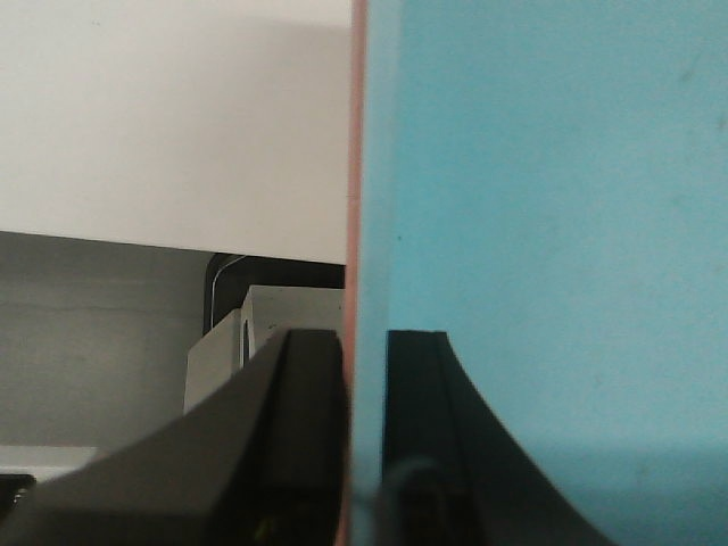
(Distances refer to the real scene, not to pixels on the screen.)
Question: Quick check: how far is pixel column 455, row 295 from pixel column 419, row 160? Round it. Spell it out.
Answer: four centimetres

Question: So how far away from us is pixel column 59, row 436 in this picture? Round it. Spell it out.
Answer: one hundred seven centimetres

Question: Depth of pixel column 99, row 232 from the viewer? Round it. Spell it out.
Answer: thirty-one centimetres

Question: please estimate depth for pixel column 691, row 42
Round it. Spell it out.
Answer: seventeen centimetres

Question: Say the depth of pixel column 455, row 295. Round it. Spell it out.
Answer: eighteen centimetres

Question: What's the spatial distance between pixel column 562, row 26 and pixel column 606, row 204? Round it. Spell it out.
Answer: five centimetres

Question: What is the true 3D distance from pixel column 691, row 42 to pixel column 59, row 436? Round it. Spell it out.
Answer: one hundred nineteen centimetres

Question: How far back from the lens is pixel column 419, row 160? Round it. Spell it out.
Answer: seventeen centimetres

